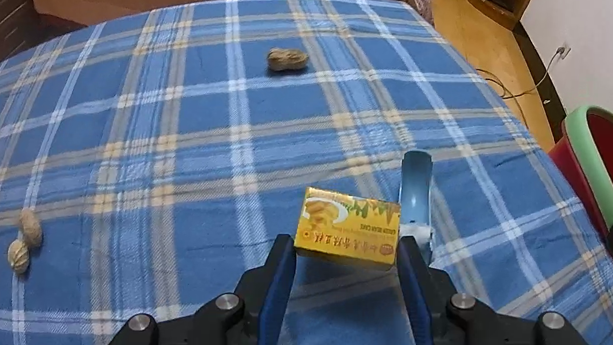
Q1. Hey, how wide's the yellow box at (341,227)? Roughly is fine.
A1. 3 centimetres

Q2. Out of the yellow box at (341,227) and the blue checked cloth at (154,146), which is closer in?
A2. the yellow box

